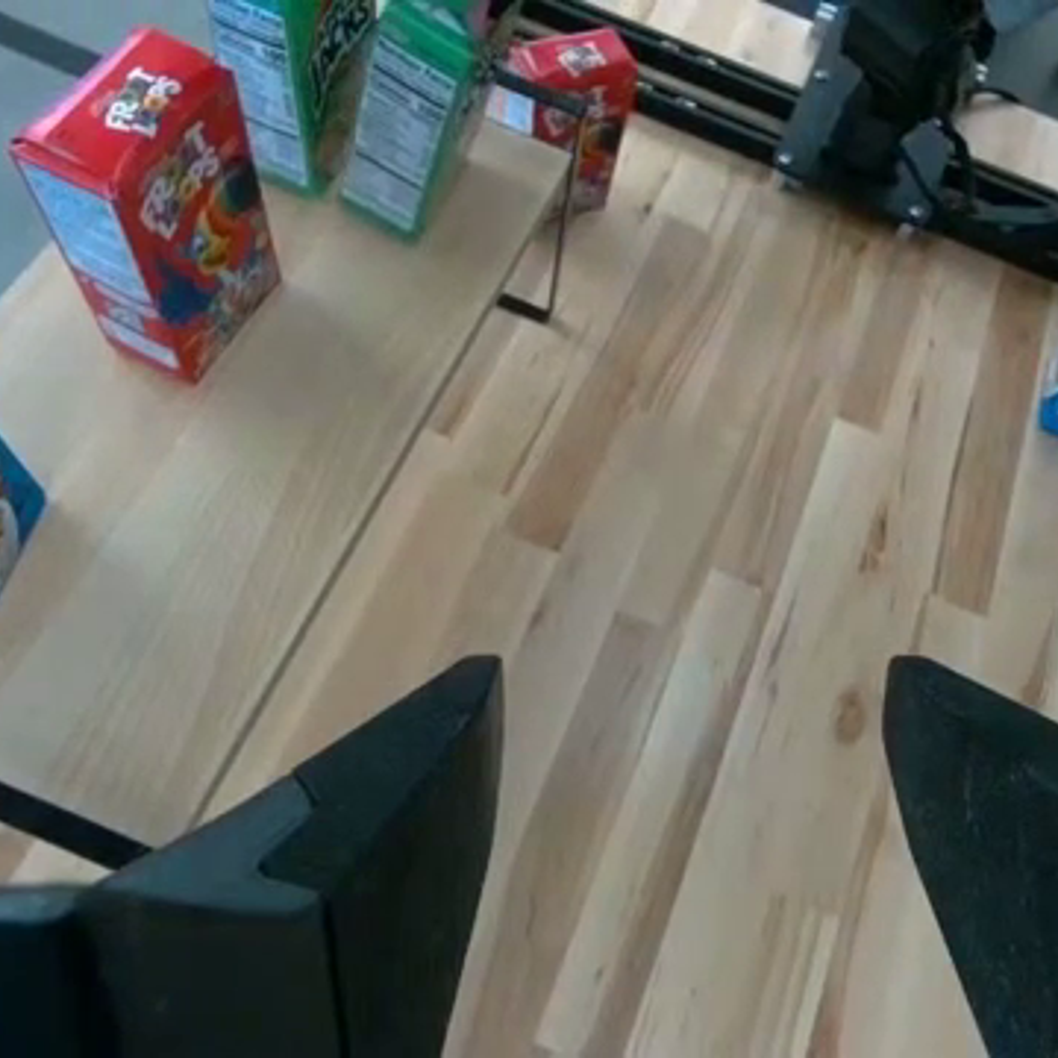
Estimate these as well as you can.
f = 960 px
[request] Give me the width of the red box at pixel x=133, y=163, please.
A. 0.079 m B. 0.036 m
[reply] A. 0.079 m
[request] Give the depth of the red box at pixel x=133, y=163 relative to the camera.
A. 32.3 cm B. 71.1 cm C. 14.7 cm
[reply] A. 32.3 cm
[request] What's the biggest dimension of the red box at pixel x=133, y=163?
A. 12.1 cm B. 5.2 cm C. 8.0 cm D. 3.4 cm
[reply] A. 12.1 cm
